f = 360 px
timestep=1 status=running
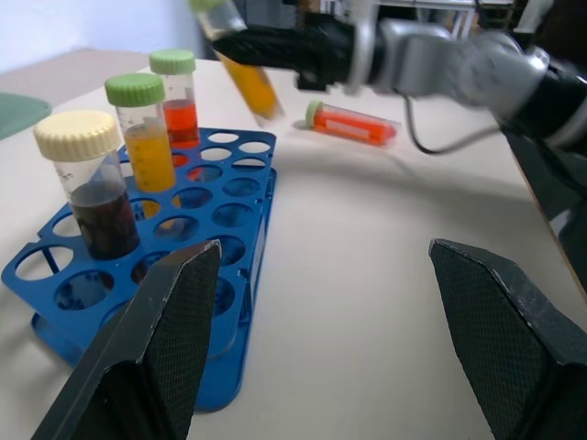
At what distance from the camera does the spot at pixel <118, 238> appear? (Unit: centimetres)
Estimated at 20.1cm.
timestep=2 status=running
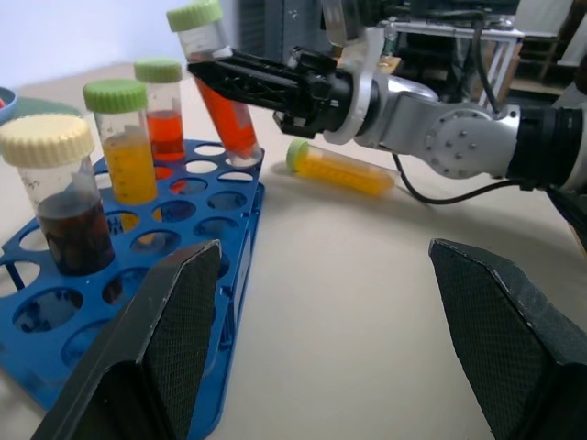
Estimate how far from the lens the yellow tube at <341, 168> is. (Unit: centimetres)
About 37.1cm from the camera.
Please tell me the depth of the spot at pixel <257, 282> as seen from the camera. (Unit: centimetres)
Estimated at 25.4cm.
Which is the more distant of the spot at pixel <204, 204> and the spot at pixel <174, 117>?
The more distant is the spot at pixel <174, 117>.
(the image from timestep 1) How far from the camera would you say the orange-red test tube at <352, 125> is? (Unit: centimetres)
About 42.8cm from the camera.
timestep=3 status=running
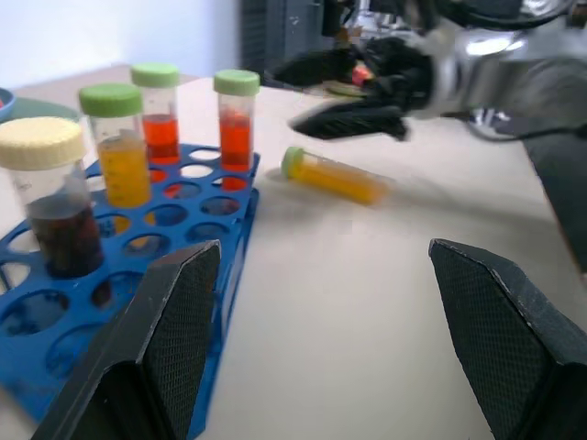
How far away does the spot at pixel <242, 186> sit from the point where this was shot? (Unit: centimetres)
Close to 29.8cm.
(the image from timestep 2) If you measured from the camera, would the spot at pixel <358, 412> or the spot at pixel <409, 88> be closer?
The spot at pixel <358, 412> is nearer.
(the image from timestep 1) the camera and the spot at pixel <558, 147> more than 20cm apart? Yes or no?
Yes.
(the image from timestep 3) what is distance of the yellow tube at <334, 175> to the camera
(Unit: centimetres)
37.0cm, roughly.
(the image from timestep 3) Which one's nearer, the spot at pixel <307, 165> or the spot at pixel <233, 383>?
Should be the spot at pixel <233, 383>.
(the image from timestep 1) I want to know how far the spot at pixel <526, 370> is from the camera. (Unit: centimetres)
6.3cm.
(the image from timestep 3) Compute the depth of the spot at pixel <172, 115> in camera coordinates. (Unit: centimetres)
The camera is 29.2cm from the spot at pixel <172, 115>.
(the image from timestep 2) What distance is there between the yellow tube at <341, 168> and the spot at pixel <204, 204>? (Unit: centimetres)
They're about 16.6cm apart.
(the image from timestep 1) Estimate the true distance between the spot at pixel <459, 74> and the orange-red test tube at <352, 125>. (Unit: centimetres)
About 15.5cm.
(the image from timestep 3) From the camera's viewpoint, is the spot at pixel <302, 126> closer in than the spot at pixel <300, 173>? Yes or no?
Yes.
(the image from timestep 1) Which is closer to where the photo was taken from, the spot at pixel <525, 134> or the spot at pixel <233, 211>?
Closer: the spot at pixel <233, 211>
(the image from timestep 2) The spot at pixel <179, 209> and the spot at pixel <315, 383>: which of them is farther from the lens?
The spot at pixel <179, 209>.
